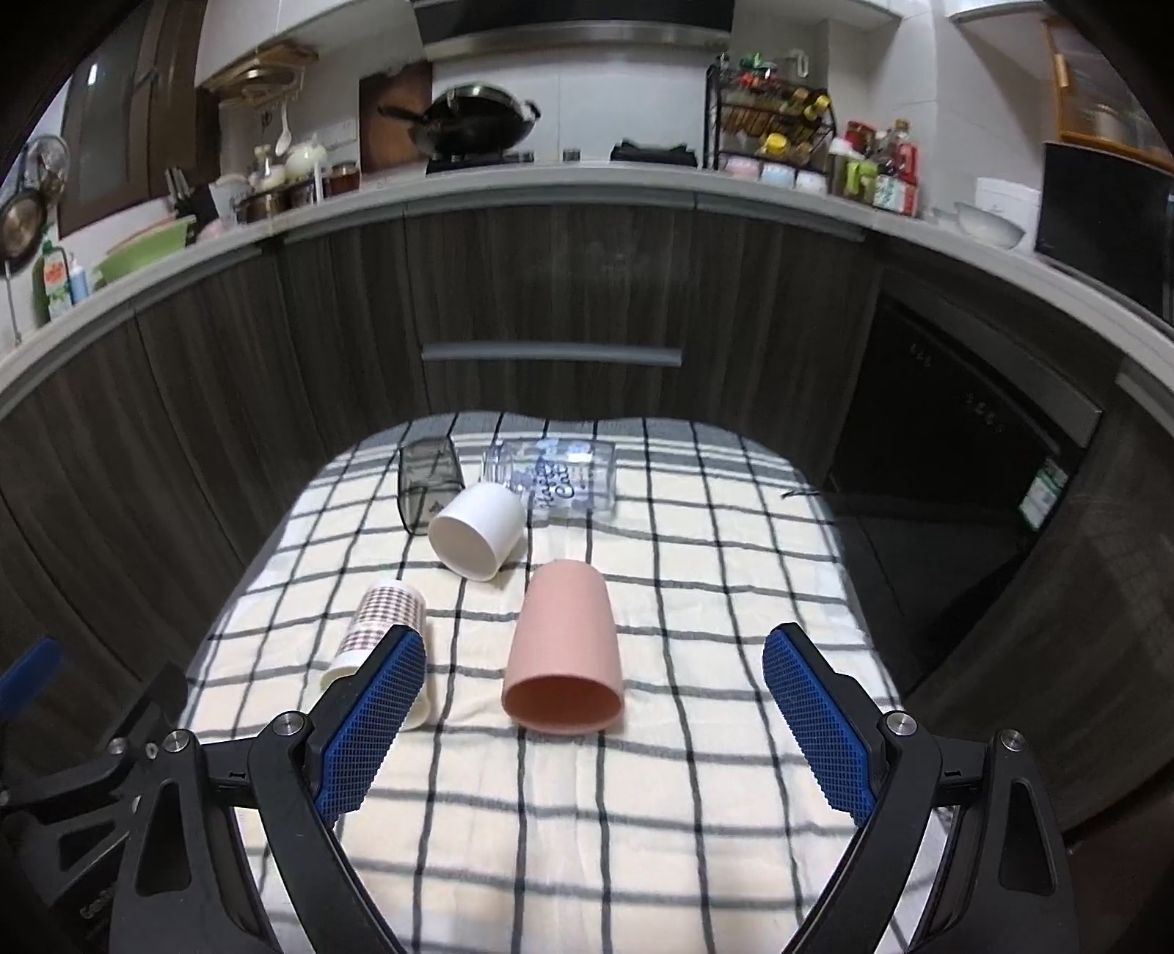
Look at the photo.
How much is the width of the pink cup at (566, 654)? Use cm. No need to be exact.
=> About 6 centimeters.
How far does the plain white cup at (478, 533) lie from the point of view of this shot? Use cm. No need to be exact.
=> Looks like 34 centimeters.
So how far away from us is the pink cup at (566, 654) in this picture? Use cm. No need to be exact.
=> 24 centimeters from the camera.
